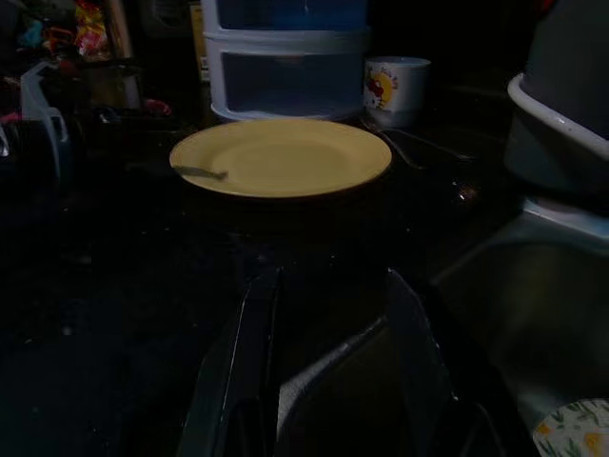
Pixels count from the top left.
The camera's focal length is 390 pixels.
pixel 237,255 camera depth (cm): 26
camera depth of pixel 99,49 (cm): 88
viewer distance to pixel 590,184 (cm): 32
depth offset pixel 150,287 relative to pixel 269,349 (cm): 15
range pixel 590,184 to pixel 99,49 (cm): 97
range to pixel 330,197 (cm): 31
